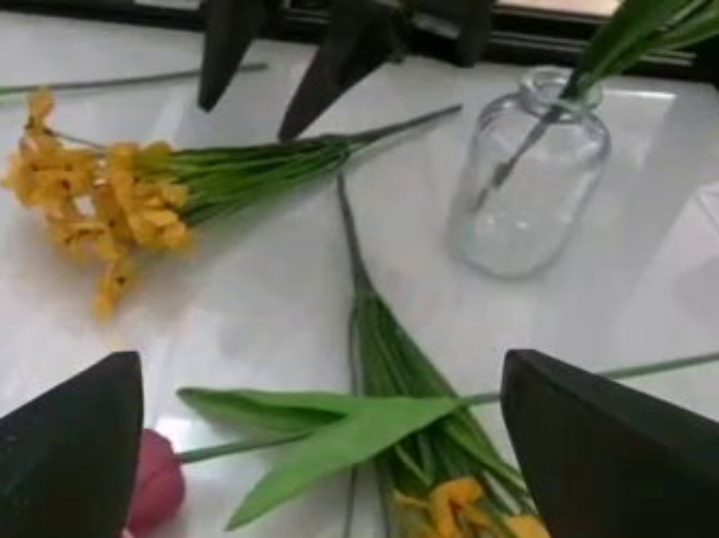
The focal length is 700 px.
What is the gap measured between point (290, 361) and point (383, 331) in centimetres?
4.4

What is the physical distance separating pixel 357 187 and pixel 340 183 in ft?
0.037

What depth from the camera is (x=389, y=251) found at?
38.0 centimetres

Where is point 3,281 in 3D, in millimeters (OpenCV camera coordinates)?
(-176, 6, 322)

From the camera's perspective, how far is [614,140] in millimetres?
494

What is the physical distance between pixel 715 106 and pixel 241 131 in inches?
13.80

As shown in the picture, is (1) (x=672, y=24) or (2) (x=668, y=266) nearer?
(1) (x=672, y=24)

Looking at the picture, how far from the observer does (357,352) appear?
322mm

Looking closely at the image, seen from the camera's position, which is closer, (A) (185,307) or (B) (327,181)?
(A) (185,307)

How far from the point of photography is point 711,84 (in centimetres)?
56.9

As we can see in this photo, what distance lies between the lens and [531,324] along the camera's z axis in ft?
1.176

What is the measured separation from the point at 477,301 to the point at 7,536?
0.318m

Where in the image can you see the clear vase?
[531,181]

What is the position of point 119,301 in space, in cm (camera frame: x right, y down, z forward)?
(-11.7, 1.6, 32.6)

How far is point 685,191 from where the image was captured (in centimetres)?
46.2

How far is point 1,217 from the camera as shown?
35.3 cm

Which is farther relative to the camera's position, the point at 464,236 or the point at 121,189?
the point at 464,236

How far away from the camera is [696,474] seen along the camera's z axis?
72 mm
